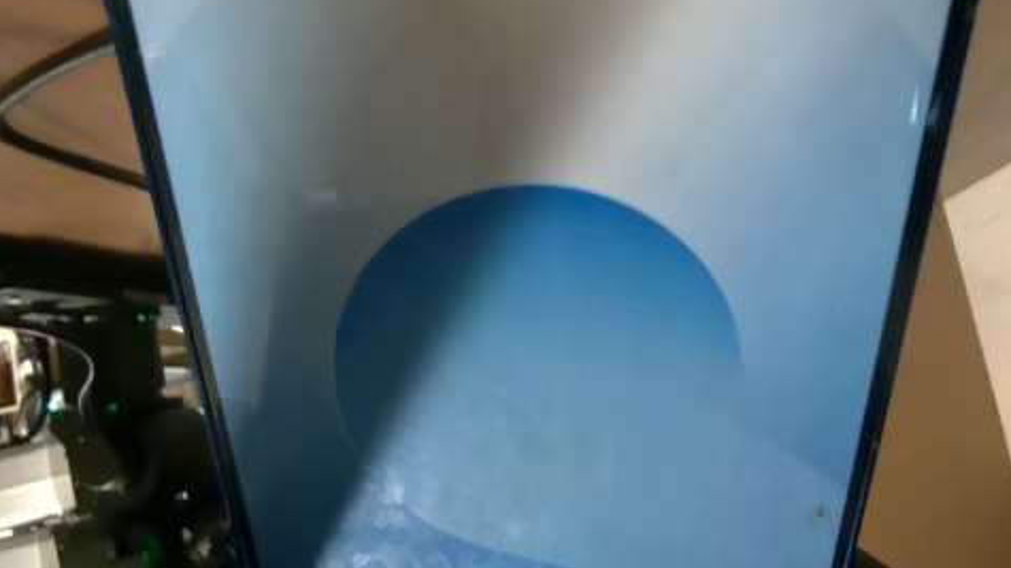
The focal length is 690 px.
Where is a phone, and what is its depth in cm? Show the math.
Location: (543, 179)
Edge pixels: (188, 337), (899, 337)
Size in the image = 899 - 188 = 711 px
Physical size ≈ 7.7 cm
Distance = focal length * physical size / size in the image = 690 * 7.7 / 711 = 7.5 cm
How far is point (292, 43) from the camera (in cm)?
6.4
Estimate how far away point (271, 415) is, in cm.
7.8
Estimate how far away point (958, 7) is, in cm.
6.2
